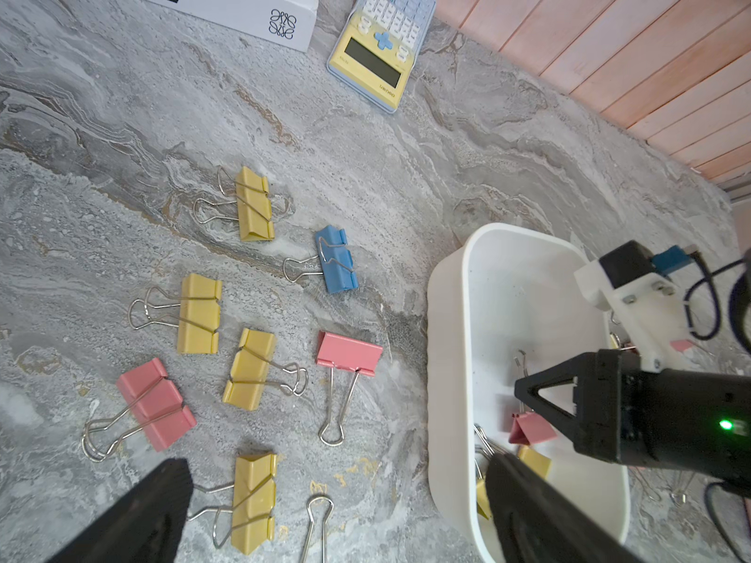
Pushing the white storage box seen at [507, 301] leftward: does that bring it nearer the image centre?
yes
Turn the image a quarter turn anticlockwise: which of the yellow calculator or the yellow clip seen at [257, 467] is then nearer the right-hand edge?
the yellow clip
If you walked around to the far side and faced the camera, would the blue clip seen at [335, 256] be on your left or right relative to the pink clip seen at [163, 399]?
left
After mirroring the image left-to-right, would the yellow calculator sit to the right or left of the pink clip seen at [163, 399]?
left
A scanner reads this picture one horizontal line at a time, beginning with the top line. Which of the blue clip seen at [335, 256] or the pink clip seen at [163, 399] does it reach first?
the blue clip
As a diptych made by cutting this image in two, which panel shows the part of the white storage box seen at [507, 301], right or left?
right
